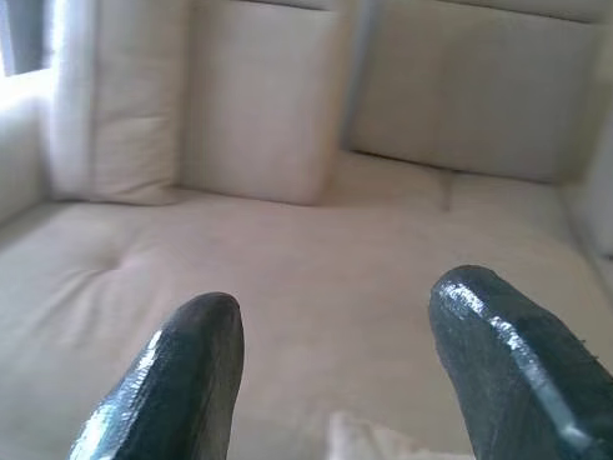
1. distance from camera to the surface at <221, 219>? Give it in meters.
0.943m
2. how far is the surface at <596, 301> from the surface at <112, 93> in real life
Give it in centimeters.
91.5cm
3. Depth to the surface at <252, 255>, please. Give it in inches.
33.7in
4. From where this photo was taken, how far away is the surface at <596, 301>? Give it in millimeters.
852mm
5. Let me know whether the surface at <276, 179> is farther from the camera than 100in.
nope
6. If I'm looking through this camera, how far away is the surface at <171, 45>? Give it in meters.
0.941m
